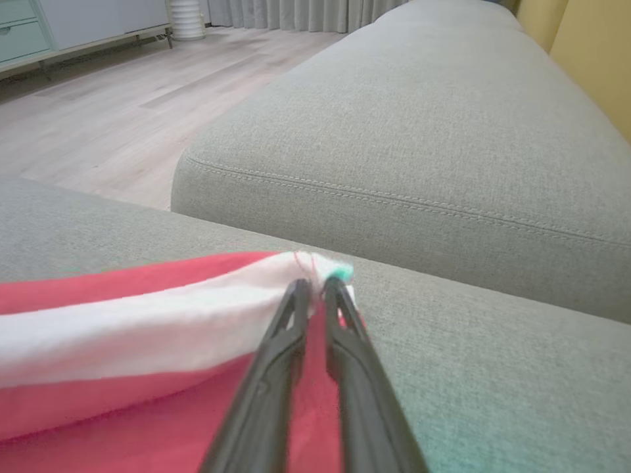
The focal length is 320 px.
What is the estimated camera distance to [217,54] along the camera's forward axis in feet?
7.826

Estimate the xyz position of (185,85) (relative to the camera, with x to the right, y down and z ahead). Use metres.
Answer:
(-0.710, -0.822, 1.809)

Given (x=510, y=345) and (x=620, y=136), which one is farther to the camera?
(x=620, y=136)

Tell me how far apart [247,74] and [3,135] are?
1224 mm

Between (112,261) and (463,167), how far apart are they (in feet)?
0.989

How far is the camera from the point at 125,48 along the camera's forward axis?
2623mm

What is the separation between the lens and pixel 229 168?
36.0 cm

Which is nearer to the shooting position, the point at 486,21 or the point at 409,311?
the point at 409,311

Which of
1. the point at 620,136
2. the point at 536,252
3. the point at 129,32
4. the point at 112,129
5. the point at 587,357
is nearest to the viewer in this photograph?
the point at 587,357

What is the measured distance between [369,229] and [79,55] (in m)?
2.742

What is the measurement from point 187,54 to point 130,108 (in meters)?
1.156

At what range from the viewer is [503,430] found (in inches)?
4.19

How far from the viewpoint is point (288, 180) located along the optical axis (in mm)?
341

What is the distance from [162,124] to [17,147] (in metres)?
0.535

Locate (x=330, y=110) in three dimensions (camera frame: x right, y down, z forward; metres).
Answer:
(0.018, -0.151, 0.403)

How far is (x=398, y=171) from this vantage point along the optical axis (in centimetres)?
32.3

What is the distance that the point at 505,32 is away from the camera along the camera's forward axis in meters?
0.931

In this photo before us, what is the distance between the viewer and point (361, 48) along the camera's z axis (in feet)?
2.273

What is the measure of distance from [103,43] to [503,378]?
108.92 inches

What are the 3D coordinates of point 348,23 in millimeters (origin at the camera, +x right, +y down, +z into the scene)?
(297, -1953, 3103)

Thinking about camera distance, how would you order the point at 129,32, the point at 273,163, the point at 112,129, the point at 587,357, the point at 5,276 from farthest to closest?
the point at 129,32 > the point at 112,129 > the point at 273,163 > the point at 5,276 > the point at 587,357

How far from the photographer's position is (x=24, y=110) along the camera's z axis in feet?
5.018

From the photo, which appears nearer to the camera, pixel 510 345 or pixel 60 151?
pixel 510 345
